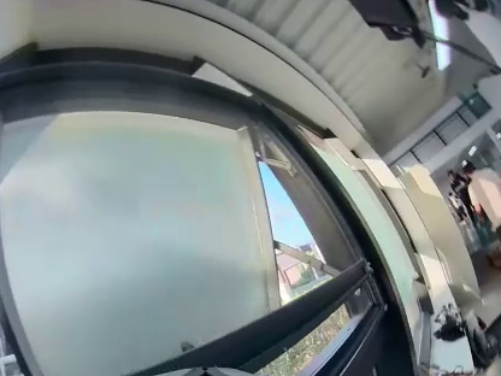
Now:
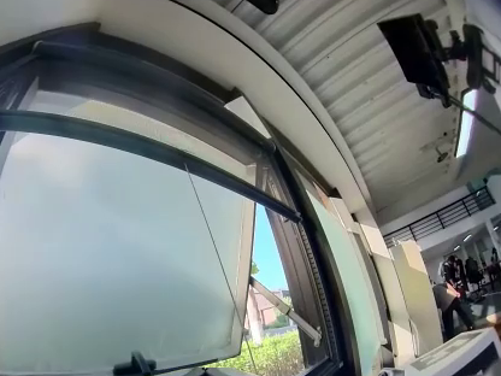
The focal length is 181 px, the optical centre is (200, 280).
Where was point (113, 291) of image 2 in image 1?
[145, 292]
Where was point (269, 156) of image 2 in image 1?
[256, 114]
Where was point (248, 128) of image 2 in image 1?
[226, 91]
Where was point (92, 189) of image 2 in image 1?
[92, 200]
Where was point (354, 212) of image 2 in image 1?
[353, 148]
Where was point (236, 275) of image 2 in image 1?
[259, 242]
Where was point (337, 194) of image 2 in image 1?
[331, 134]
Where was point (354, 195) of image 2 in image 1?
[348, 131]
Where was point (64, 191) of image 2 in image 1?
[65, 211]
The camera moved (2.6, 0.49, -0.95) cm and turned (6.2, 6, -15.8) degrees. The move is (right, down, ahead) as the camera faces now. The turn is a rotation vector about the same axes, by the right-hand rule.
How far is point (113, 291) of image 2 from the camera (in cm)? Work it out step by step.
Match in image 1: (145, 292)
Lens distortion: small
Without the rotation = (145, 292) rotated by (-6.2, -6, 15.8) degrees = (119, 294)
Parallax in x = 119 - 113 = 6 px, too small to triangulate
Estimated depth ≈ 44.2 cm
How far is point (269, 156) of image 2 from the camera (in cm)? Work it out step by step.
Match in image 1: (256, 114)
Lens distortion: too large to triangulate
Estimated depth ≈ 59.3 cm
